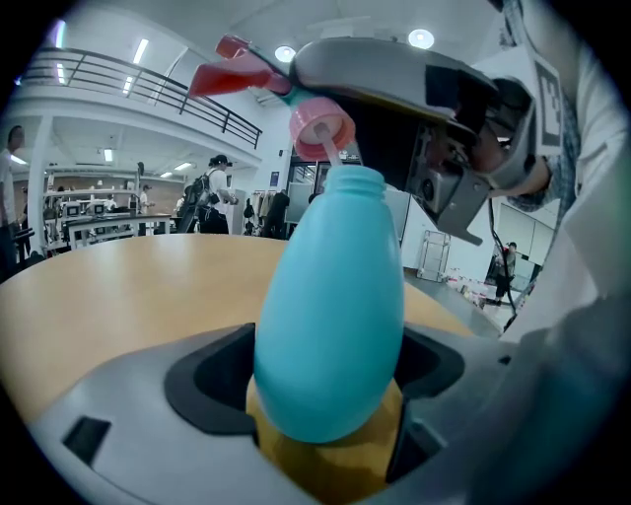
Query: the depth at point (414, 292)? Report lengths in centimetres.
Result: Approximately 32.5 centimetres.
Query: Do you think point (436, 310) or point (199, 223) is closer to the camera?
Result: Point (436, 310).
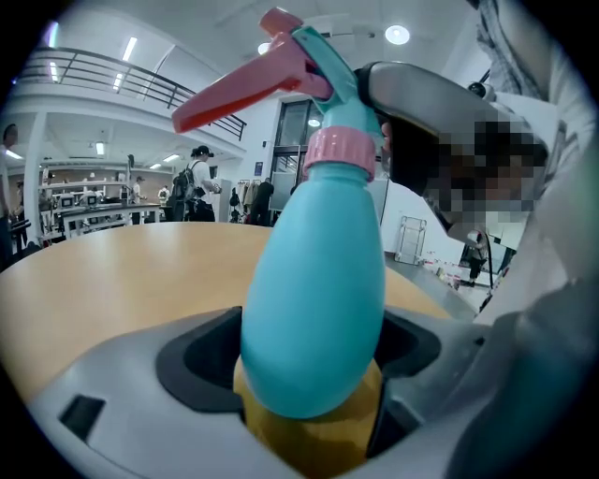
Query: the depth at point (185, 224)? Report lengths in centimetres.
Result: Approximately 55.6 centimetres.
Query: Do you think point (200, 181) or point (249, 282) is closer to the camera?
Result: Point (249, 282).
